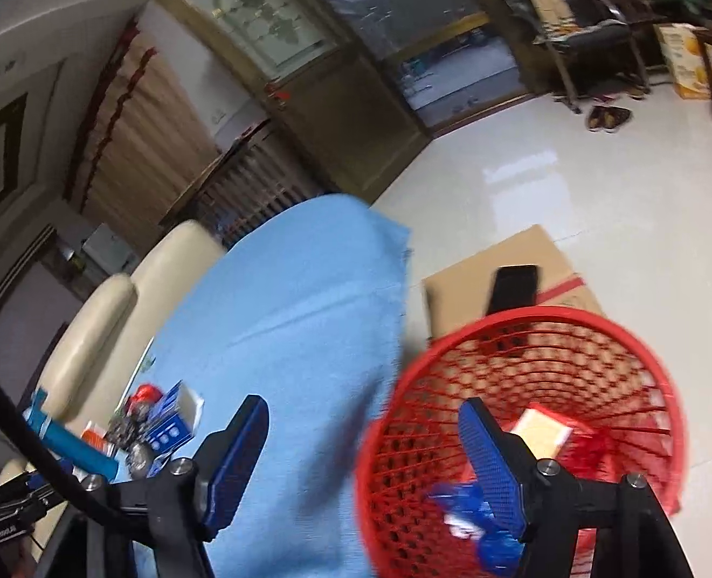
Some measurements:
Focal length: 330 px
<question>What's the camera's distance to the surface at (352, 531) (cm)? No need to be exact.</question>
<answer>Somewhere near 21 cm.</answer>
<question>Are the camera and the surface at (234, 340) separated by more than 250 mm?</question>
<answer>Yep</answer>
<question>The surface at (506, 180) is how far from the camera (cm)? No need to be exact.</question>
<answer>Maybe 146 cm.</answer>
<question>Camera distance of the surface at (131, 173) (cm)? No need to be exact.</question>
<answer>About 314 cm.</answer>
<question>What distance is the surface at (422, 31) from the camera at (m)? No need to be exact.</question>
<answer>Close to 1.94 m.</answer>
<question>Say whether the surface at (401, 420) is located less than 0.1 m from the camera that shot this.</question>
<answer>Nope</answer>
